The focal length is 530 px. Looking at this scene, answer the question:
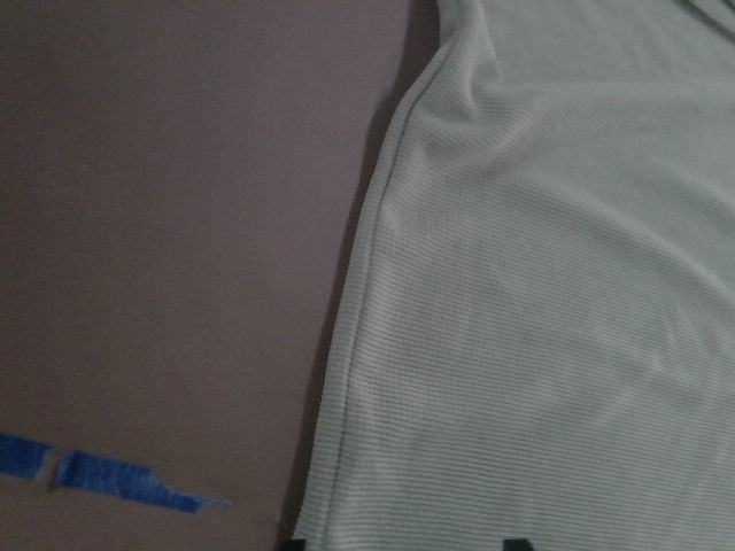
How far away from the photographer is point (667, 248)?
26.6 centimetres

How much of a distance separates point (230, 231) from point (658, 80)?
24.5 centimetres

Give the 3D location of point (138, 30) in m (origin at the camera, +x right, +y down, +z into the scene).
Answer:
(-0.078, -0.084, 0.181)

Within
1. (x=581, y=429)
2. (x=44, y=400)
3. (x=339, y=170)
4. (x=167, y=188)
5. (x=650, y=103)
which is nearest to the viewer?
(x=44, y=400)

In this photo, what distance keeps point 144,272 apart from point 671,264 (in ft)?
0.797

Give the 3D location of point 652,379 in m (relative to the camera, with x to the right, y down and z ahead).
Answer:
(0.134, 0.047, 0.250)

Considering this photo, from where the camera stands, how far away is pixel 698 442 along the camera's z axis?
0.257 meters

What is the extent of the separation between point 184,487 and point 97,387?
0.132 feet

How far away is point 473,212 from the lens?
22.5 cm

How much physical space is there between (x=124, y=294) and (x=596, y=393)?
0.639ft

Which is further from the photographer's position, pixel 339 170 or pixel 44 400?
pixel 339 170

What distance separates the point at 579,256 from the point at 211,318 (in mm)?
164

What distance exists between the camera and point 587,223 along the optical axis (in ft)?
0.812

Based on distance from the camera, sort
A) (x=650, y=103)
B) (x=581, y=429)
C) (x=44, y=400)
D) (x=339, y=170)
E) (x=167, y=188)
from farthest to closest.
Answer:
(x=650, y=103) > (x=581, y=429) > (x=339, y=170) > (x=167, y=188) > (x=44, y=400)

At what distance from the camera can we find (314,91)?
20.5cm

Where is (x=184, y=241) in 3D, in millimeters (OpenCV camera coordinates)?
(-60, -12, 176)

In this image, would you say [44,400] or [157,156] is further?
[157,156]

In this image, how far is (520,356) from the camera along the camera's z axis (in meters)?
0.222

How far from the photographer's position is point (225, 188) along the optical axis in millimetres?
184

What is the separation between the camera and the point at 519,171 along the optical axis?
0.777ft

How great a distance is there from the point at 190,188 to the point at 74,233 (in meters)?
0.038

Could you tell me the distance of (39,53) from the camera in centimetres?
16.7

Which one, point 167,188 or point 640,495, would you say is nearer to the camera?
point 167,188
